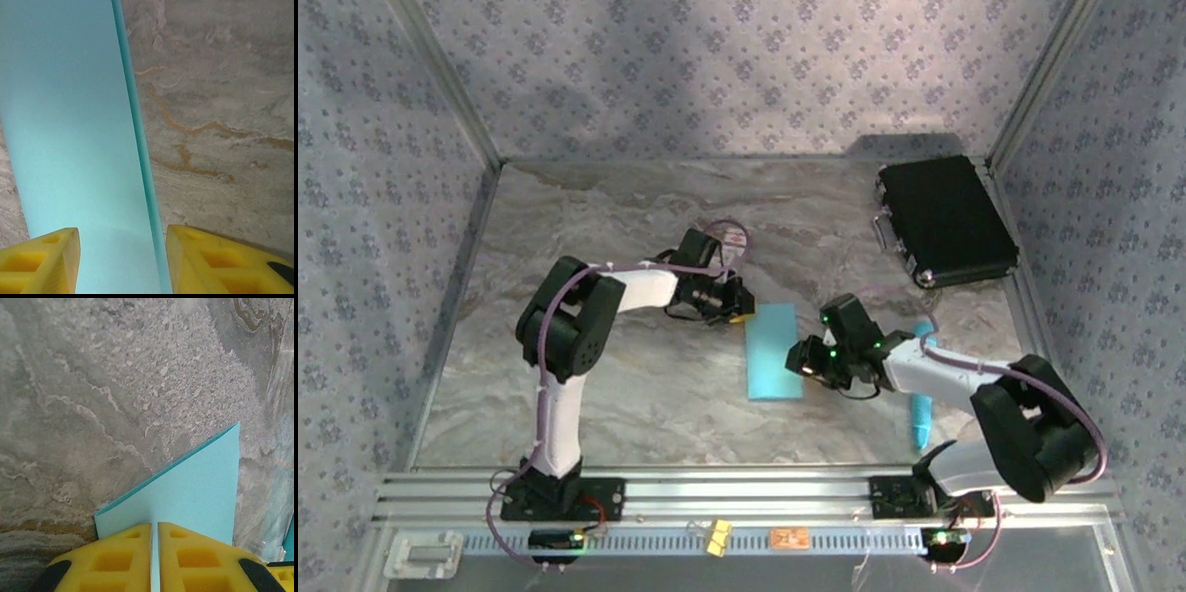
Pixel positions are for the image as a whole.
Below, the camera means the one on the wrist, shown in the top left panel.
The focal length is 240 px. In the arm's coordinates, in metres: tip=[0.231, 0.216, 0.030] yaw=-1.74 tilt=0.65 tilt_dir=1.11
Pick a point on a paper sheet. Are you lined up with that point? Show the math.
Paper sheet: at (71, 135)
Going straight down, the gripper lands at: (145, 218)
Offset right in the picture: about -0.041 m
Offset up in the picture: about 0.034 m
Picture right, in the arm's axes = (cos(yaw), sin(yaw)) = (cos(-1.74), sin(-1.74)) = (-0.168, -0.986)
Picture up, in the arm's axes = (-sin(yaw), cos(yaw)) = (0.986, -0.168)
Move = offset right * picture right + offset up * picture up = -0.041 * (-0.168, -0.986) + 0.034 * (0.986, -0.168) = (0.040, 0.035) m
New position = tip + move = (0.231, 0.216) + (0.040, 0.035) = (0.271, 0.251) m
Length of the move = sqrt(0.040^2 + 0.035^2) = 0.053 m
Lined up (within 0.02 m)? 0.053 >= 0.02, so no
